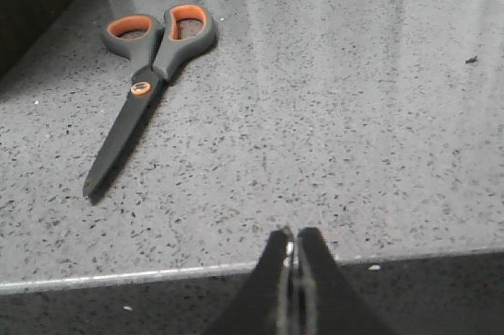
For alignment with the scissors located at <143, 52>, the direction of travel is left.
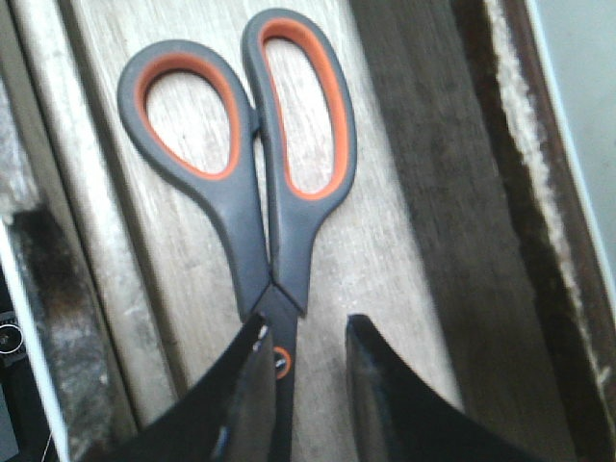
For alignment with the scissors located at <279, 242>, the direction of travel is left.
